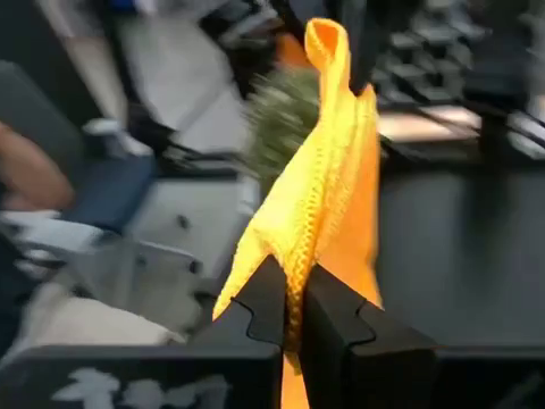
true distance pixel x=226, y=173 to pixel x=305, y=239 - 0.639 m
pixel x=124, y=197 depth value - 1.450 m
pixel x=305, y=239/pixel x=457, y=317 farther from lens - pixel x=457, y=317
camera distance pixel x=95, y=193 minus pixel x=226, y=173 - 0.806 m
distance from camera to pixel x=449, y=124 - 0.651 m
